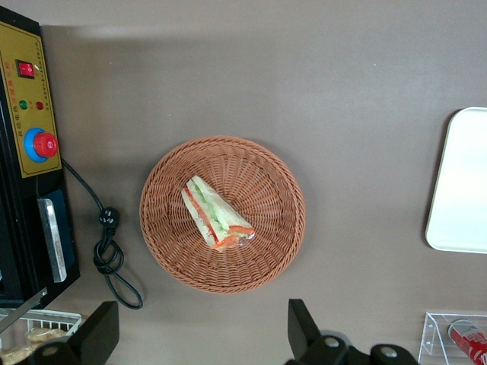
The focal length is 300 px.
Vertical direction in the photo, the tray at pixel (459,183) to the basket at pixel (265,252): down.
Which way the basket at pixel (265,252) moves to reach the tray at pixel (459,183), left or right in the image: right.
